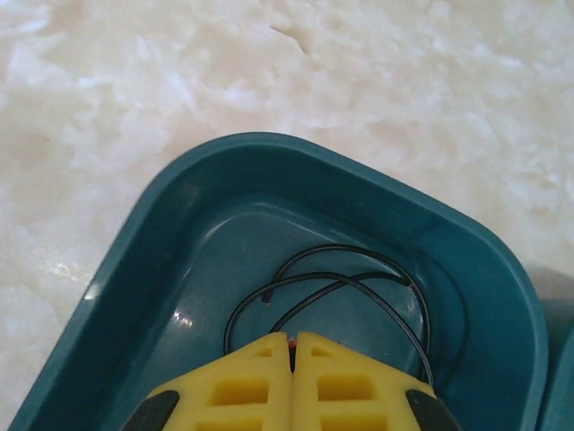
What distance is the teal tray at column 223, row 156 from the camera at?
5.2 inches.
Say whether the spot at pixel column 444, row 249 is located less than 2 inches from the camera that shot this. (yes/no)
No.
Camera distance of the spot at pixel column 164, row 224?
5.4 inches.
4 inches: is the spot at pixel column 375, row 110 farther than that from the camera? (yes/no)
Yes.
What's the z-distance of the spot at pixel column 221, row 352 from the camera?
6.9 inches.
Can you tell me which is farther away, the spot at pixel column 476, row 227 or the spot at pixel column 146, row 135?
The spot at pixel column 146, row 135.
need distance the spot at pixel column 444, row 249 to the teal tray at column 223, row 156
4.0 inches.
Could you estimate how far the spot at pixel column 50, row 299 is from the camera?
6.8 inches.
